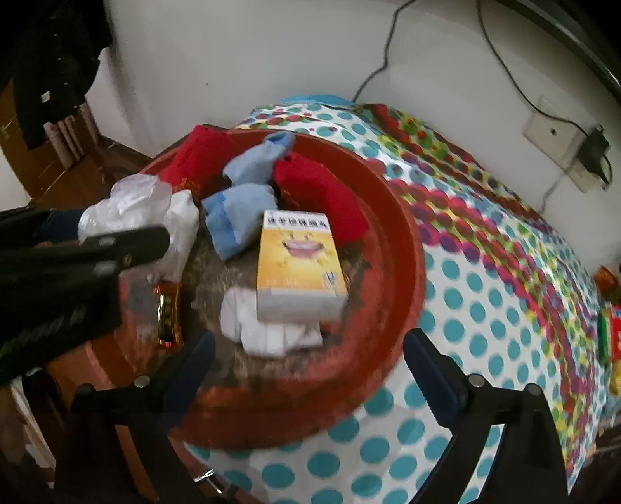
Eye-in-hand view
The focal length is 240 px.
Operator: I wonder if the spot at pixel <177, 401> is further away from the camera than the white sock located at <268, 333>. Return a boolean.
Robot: false
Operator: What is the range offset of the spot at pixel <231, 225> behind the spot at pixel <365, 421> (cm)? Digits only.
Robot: 4.5
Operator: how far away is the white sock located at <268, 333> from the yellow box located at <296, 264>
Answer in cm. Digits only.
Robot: 4.6
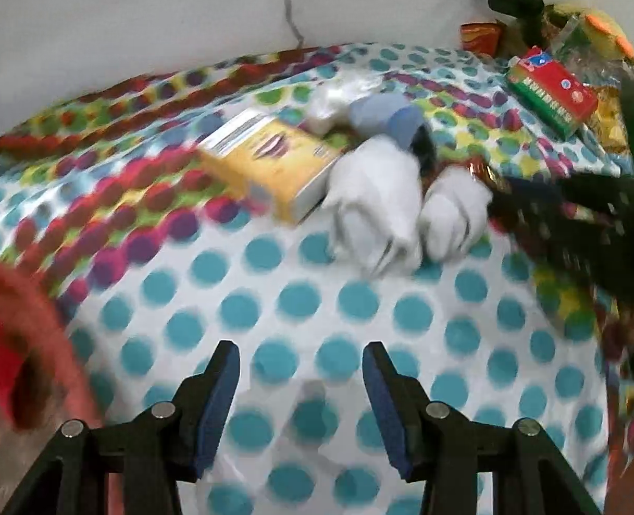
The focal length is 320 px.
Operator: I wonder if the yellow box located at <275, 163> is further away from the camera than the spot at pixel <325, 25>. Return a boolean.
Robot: false
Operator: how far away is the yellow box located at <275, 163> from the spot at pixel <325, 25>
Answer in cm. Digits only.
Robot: 23.5
